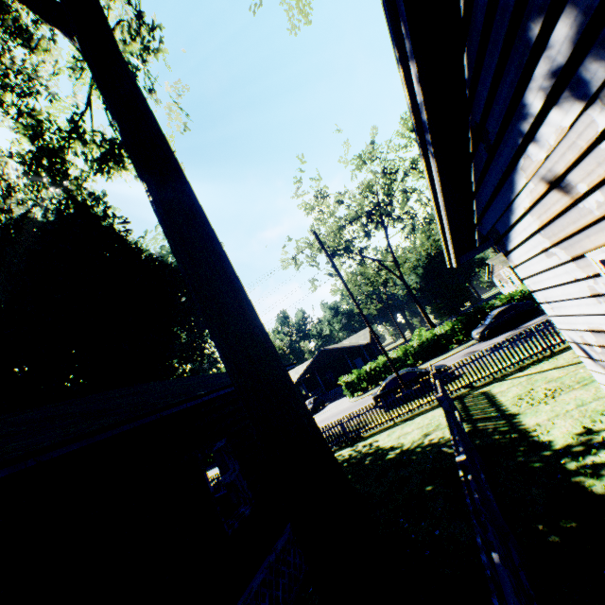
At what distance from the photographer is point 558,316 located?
4.50 meters

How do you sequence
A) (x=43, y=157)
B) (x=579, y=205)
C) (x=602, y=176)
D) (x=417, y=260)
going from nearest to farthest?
(x=602, y=176), (x=579, y=205), (x=43, y=157), (x=417, y=260)

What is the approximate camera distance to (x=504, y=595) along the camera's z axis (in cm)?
272

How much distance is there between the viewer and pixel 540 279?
4332mm

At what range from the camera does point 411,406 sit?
14.9 metres

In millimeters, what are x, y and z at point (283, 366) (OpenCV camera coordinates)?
(-291, 957, 4539)

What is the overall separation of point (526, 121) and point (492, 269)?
50.4 m

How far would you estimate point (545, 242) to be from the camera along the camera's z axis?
3.62 metres

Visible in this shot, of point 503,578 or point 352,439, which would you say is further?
point 352,439

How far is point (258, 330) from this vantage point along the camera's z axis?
4.45 m

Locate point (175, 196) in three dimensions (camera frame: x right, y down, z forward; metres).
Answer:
(-1.97, -1.64, 4.68)

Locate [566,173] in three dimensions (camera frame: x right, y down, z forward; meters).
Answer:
(2.31, -1.13, 2.65)

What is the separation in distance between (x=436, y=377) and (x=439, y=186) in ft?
28.4

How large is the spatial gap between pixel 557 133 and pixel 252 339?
152 inches

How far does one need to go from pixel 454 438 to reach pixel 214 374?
690 centimetres

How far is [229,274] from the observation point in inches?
181

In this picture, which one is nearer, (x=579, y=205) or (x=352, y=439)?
(x=579, y=205)

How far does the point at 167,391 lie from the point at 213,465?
35.4 metres

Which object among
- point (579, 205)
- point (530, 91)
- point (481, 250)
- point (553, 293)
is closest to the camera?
point (530, 91)

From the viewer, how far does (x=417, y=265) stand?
66.6m

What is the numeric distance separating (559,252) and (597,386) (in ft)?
25.0

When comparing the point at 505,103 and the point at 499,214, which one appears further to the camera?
the point at 499,214

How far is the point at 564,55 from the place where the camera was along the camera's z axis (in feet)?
6.66
